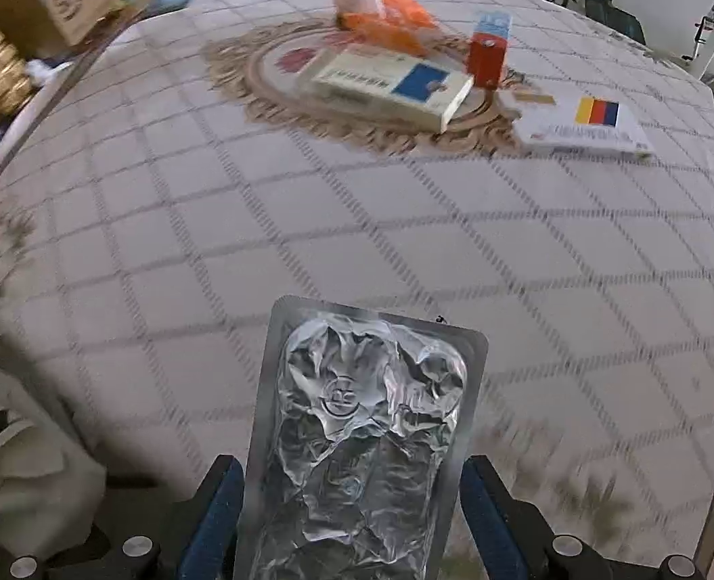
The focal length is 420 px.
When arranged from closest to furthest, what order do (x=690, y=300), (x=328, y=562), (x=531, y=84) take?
(x=328, y=562), (x=690, y=300), (x=531, y=84)

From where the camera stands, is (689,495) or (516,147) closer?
(689,495)

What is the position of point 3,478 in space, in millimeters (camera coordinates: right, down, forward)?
(-573, 273, 438)

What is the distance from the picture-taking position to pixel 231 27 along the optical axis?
1.432ft

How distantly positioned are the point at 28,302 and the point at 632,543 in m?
0.52

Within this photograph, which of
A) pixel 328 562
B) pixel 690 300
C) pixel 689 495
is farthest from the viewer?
pixel 690 300

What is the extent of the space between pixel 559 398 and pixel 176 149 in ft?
1.21

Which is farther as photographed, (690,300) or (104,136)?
(104,136)

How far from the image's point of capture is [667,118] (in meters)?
0.35

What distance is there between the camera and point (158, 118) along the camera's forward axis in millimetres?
369

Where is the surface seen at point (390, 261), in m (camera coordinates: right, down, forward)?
(0.023, -0.019, 0.282)

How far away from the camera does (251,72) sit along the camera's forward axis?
0.39 meters

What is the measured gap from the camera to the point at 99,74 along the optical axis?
0.43m

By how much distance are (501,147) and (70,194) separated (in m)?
0.40

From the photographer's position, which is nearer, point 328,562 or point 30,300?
point 328,562

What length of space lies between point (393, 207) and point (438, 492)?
0.719ft

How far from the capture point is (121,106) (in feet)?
1.28

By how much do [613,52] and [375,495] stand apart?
22.55 inches

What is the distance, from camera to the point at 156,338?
0.27 m

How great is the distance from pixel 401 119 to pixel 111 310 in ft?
0.92

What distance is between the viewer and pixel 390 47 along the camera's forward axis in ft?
1.21

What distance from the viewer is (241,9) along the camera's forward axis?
0.46 meters

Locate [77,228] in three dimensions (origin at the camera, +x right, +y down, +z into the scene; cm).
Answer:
(-25.4, -6.7, 32.0)
